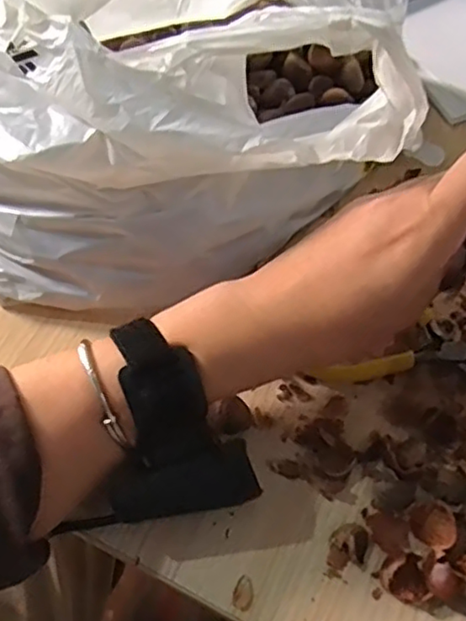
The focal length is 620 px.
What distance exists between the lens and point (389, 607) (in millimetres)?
302

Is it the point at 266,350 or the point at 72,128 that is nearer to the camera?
the point at 266,350

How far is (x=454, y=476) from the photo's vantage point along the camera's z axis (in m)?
0.328

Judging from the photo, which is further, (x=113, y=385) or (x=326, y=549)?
(x=326, y=549)

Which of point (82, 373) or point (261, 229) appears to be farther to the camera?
point (261, 229)

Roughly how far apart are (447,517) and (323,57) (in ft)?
1.005

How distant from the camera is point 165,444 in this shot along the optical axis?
0.959ft

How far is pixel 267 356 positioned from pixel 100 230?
12.6 centimetres

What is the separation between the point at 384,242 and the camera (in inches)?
11.25

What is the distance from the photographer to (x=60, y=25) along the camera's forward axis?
30.6 cm

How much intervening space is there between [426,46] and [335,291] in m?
0.298

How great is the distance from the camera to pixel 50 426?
0.901 feet

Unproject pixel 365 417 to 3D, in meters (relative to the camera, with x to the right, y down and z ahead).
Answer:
(0.074, 0.061, 0.354)

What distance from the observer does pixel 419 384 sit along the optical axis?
14.46 inches

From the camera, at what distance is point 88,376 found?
0.286m

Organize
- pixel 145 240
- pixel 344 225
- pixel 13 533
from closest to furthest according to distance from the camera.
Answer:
pixel 13 533 → pixel 344 225 → pixel 145 240

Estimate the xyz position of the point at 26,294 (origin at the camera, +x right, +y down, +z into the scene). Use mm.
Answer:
(-126, -10, 372)

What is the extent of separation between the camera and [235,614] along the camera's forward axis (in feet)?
0.975

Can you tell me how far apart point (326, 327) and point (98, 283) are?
14.3cm

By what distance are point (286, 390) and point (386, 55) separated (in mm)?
175

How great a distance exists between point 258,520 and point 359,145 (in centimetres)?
19.7

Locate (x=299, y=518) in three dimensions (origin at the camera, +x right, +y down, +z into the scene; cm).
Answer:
(3.4, 10.9, 32.3)

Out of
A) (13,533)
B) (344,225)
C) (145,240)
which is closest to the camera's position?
(13,533)
